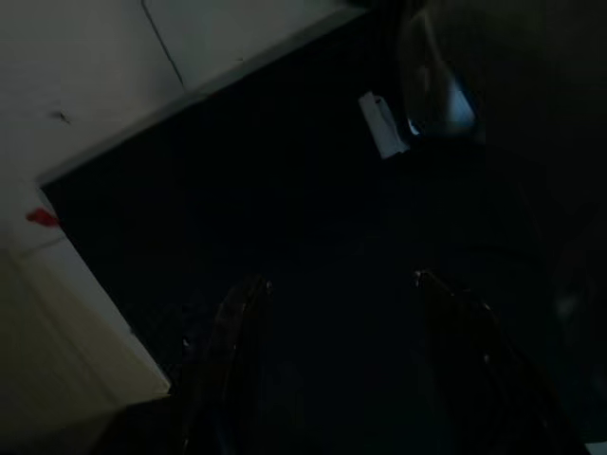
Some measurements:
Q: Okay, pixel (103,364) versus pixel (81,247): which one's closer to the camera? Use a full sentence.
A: Between pixel (103,364) and pixel (81,247), the one more in the foreground is pixel (81,247).
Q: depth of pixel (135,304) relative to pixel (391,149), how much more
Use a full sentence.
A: The additional distance from the camera to pixel (135,304), beyond pixel (391,149), is 23.4 centimetres.
